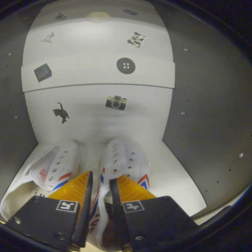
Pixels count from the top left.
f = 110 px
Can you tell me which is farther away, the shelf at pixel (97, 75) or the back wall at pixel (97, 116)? the back wall
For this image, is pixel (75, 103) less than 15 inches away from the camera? yes
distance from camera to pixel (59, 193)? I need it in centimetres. 7.4 centimetres
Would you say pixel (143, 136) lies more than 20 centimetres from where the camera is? yes
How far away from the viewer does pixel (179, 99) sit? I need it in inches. 9.1 inches
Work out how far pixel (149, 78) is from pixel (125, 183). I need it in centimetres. 22.7 centimetres
